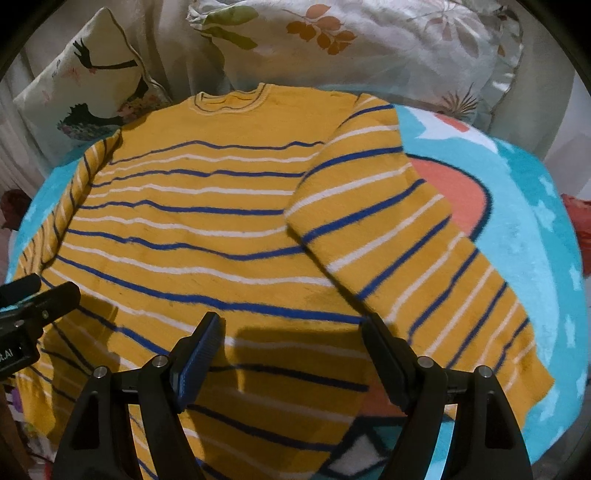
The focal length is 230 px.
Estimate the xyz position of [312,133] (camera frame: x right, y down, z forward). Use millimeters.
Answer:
(22, -129, 219)

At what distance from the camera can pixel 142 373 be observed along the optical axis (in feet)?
0.20

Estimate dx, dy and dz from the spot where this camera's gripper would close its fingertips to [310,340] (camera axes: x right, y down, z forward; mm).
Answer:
(11, 15, 0)

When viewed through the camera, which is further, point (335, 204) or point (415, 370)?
point (335, 204)

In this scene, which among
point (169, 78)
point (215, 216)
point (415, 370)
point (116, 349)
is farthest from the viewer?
point (169, 78)

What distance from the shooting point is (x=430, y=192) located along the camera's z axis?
0.584ft

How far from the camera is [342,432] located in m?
0.10

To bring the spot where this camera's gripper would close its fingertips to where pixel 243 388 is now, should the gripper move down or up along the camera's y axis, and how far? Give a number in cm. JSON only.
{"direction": "down", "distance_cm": 4.5}

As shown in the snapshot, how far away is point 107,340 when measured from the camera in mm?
132

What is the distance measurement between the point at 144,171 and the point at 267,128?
0.16 metres

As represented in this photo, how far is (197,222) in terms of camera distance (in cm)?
19.0

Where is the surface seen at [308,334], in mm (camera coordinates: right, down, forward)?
(11, 48, 131)

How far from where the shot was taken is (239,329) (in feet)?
0.44

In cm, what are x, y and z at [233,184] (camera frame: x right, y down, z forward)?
(-5.5, -6.6, 20.3)

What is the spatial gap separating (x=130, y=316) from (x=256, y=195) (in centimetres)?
15.1

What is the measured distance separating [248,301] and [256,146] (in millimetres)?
168

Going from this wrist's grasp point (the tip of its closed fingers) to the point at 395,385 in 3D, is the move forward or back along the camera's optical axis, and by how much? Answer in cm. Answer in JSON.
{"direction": "back", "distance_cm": 6.0}

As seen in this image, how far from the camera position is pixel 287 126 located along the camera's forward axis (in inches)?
9.18

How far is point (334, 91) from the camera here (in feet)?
0.80

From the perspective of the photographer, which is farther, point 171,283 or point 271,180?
point 271,180

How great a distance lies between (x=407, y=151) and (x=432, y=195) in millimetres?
80

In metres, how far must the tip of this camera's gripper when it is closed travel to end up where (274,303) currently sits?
0.02

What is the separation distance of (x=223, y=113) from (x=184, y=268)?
228 mm

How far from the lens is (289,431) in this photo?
10.5cm

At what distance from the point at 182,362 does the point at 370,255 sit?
0.12m

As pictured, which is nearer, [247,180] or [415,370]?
[415,370]

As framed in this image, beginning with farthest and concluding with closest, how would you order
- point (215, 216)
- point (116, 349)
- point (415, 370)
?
point (215, 216) > point (116, 349) > point (415, 370)
